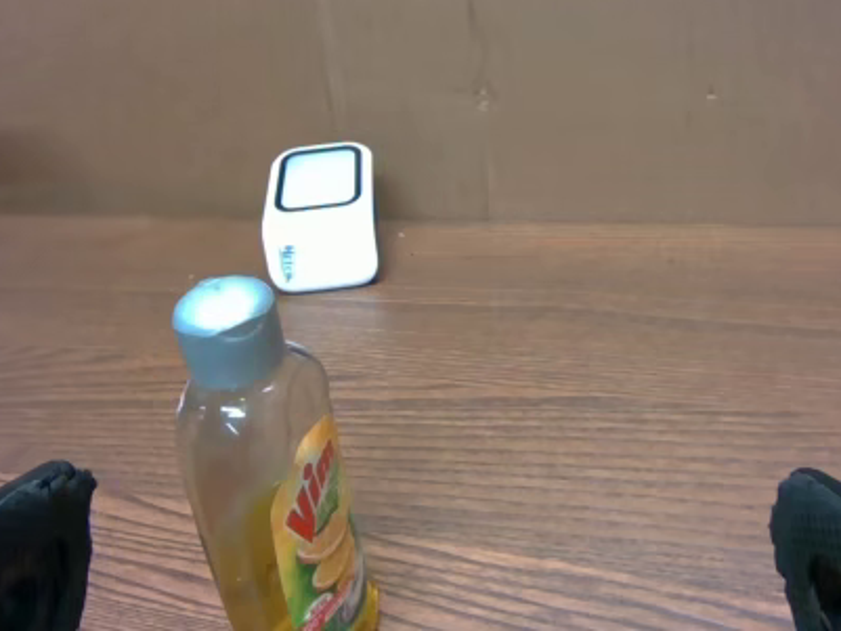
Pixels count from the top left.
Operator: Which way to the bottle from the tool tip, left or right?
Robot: left
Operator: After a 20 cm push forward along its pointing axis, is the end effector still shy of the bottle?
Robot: no
